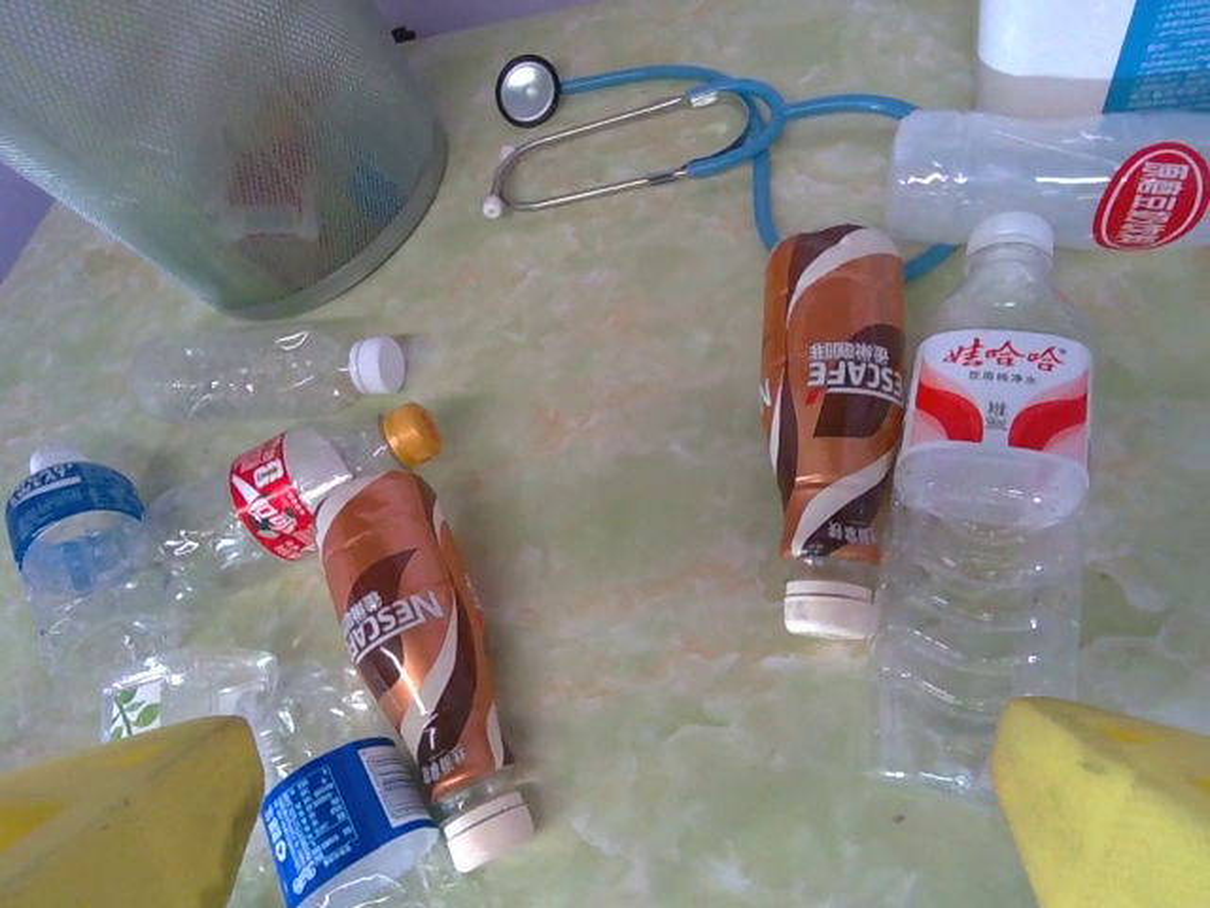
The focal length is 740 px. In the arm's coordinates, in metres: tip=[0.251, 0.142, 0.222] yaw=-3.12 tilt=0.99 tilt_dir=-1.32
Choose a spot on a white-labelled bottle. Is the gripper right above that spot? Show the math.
White-labelled bottle: pixel (985, 558)
Going straight down, the gripper lands at: (815, 824)
Offset right in the picture ≈ 0.074 m
Offset up in the picture ≈ 0.080 m
Picture right, in the arm's axes = (cos(yaw), sin(yaw)) = (cos(-3.12), sin(-3.12)) = (-1.000, -0.022)
Picture up, in the arm's axes = (-sin(yaw), cos(yaw)) = (0.022, -1.000)
Move = offset right * picture right + offset up * picture up = 0.074 * (-1.000, -0.022) + 0.080 * (0.022, -1.000) = (-0.072, -0.082) m
Target = tip + move = (0.251, 0.142) + (-0.072, -0.082) = (0.179, 0.060) m
Distance to move = sqrt((-0.072)^2 + (-0.082)^2) = 0.109 m
Lined up (within 0.02 m)? 0.109 >= 0.02, so no
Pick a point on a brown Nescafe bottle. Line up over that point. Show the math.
Brown Nescafe bottle: pixel (834, 282)
Going straight down, the gripper lands at: (815, 824)
Offset right in the picture ≈ 0.042 m
Offset up in the picture ≈ 0.189 m
Picture right, in the arm's axes = (cos(yaw), sin(yaw)) = (cos(-3.12), sin(-3.12)) = (-1.000, -0.022)
Picture up, in the arm's axes = (-sin(yaw), cos(yaw)) = (0.022, -1.000)
Move = offset right * picture right + offset up * picture up = 0.042 * (-1.000, -0.022) + 0.189 * (0.022, -1.000) = (-0.038, -0.190) m
Target = tip + move = (0.251, 0.142) + (-0.038, -0.190) = (0.213, -0.048) m
Distance to move = sqrt((-0.038)^2 + (-0.190)^2) = 0.194 m
Lined up to begin with (within 0.02 m)? 0.194 >= 0.02, so no
